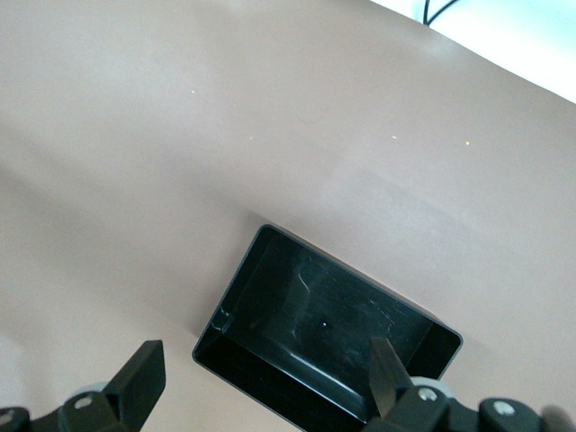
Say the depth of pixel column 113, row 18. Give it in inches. Along the camera's viewing axis, pixel column 113, row 18 is 25.3 in out.
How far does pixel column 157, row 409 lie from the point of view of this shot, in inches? Relative to the camera, pixel column 157, row 409 sits at a depth of 25.6 in.
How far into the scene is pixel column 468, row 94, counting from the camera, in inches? Pixel column 468, row 94 lies at roughly 21.6 in from the camera.
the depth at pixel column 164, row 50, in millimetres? In camera coordinates, pixel column 164, row 50 has a depth of 629 mm.
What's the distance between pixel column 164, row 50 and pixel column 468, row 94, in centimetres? The distance from pixel column 164, row 50 to pixel column 468, row 94 is 52.9 cm.
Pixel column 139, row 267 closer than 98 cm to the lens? Yes.
